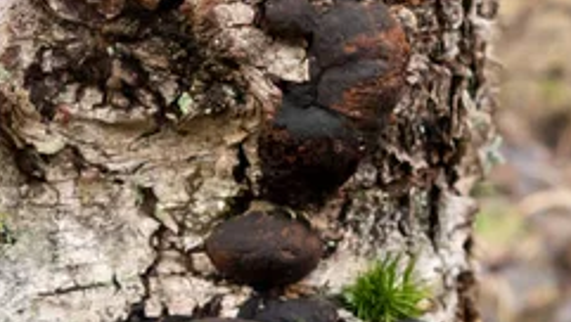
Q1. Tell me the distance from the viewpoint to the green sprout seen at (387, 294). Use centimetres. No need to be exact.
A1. 65 centimeters

